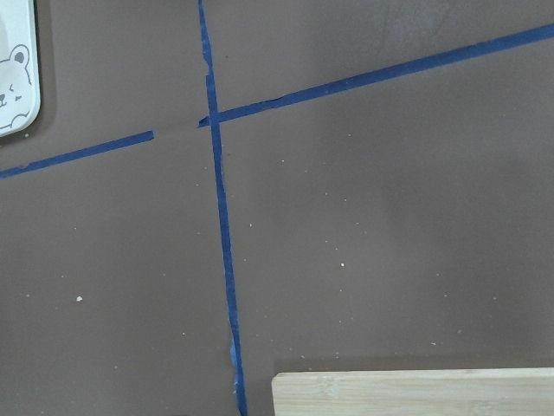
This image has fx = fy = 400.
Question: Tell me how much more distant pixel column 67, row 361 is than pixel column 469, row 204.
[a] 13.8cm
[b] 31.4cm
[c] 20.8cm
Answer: a

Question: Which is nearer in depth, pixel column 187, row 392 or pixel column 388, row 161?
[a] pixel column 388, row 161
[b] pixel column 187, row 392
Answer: a

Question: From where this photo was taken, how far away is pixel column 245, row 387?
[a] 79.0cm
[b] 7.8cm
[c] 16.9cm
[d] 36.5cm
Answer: d

